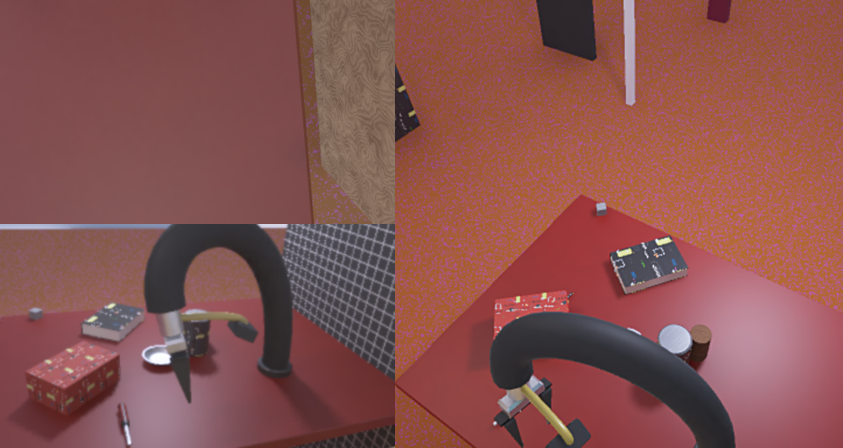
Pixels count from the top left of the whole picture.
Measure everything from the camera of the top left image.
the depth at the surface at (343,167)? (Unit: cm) 86.1 centimeters
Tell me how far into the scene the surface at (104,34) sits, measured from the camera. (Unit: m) 0.206 meters
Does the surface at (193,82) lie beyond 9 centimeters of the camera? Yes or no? Yes
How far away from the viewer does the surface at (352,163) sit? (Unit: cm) 81.9 centimeters
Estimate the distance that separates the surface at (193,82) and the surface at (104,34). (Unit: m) 0.042 meters
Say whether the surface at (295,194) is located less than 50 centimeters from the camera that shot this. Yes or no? Yes
